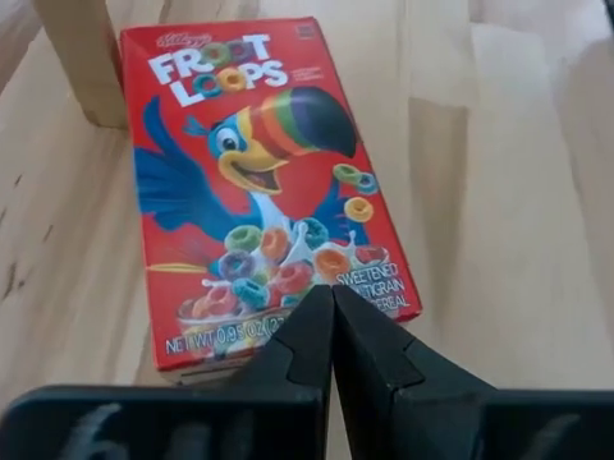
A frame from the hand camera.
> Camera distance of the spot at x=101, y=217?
The depth is 15.8 cm.
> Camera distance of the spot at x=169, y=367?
The depth is 10.4 cm.
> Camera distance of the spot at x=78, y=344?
The depth is 13.7 cm.
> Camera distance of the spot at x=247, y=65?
The depth is 14.9 cm.
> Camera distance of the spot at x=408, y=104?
The depth is 20.7 cm.
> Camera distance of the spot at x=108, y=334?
The depth is 14.0 cm.
